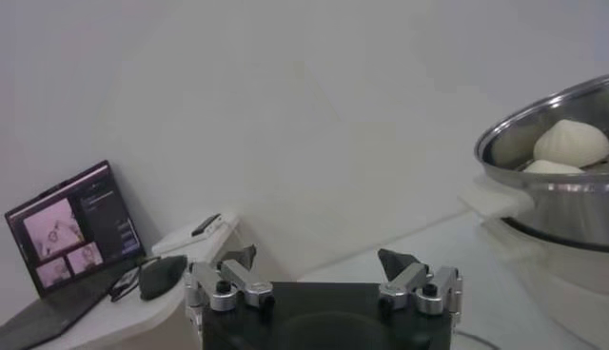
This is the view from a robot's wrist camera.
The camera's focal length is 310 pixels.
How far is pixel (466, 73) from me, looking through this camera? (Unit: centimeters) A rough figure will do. 60 cm
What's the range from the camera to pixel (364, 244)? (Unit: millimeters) 719 mm
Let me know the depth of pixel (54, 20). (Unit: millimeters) 694 mm
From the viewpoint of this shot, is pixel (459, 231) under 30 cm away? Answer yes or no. no
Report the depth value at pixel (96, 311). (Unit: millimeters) 546 mm
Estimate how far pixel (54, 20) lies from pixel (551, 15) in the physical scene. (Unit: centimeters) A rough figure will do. 101 cm
